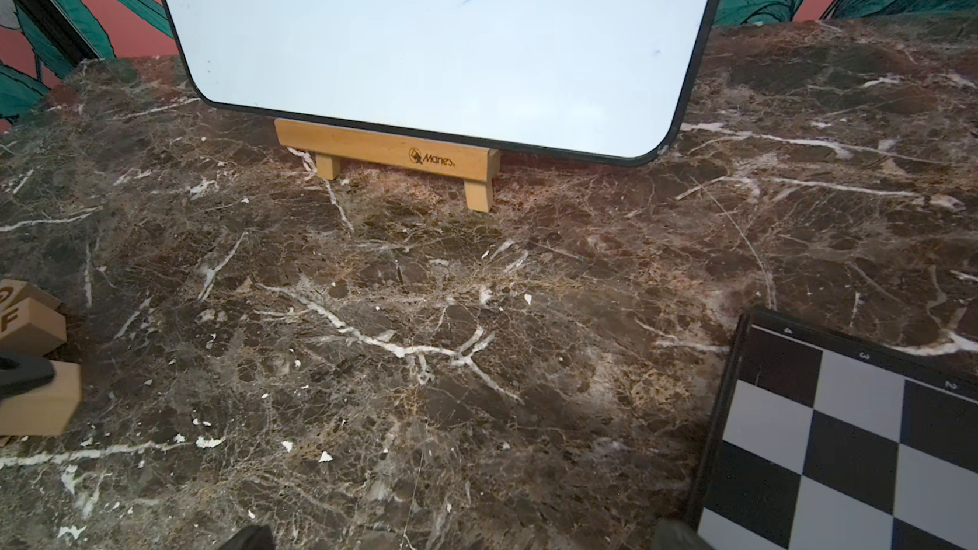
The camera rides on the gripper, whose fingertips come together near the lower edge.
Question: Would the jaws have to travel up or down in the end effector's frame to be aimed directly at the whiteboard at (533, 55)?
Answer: It's up in the gripper's frame.

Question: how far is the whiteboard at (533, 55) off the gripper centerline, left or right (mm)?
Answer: 47 mm right.

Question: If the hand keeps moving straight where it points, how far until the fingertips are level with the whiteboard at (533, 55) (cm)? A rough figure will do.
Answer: That'd be 23 cm.

